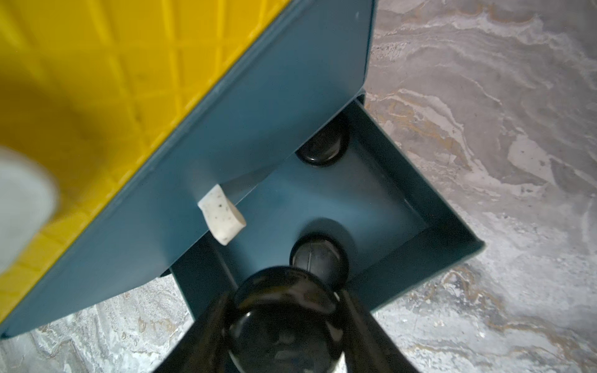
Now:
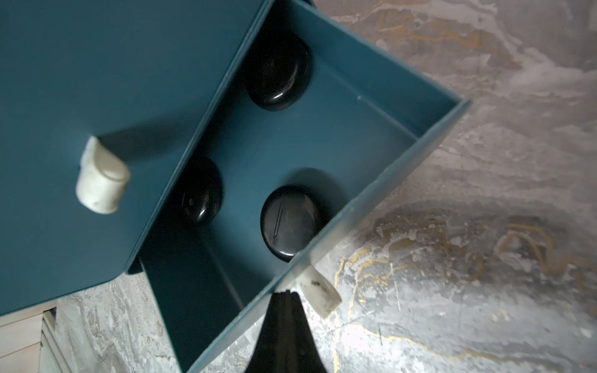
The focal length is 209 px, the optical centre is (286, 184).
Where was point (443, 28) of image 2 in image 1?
[431, 128]
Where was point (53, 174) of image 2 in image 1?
[179, 208]
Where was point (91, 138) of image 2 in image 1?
[216, 185]
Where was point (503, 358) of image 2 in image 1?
[437, 349]
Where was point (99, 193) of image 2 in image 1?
[230, 232]
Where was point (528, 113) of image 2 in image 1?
[471, 199]
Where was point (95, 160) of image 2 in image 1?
[229, 208]
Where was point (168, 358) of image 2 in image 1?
[149, 354]
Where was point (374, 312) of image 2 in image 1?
hidden
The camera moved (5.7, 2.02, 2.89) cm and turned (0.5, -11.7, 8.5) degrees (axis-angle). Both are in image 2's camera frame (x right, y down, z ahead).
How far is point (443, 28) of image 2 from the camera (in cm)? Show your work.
Match in image 1: (431, 128)
Lens distortion: small, but non-square pixels can throw off triangulation
Depth by eye ≈ 11.7 cm
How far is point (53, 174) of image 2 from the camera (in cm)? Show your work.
Match in image 1: (179, 208)
Lens distortion: small
Without the rotation = (179, 208) rotated by (-0.5, 11.7, -8.5) degrees = (233, 219)
Shift in x = 233 - 53 = 180 px
Pixels from centre = 233 - 286 = -53 px
Depth = (focal length · move right - pixels from centre · move ahead) / shift = (209 · 5.7 - (-53) · 2.89) / 180 = (1191.3 - (-153.17)) / 180 = 1344.47 / 180 = 7.5 cm
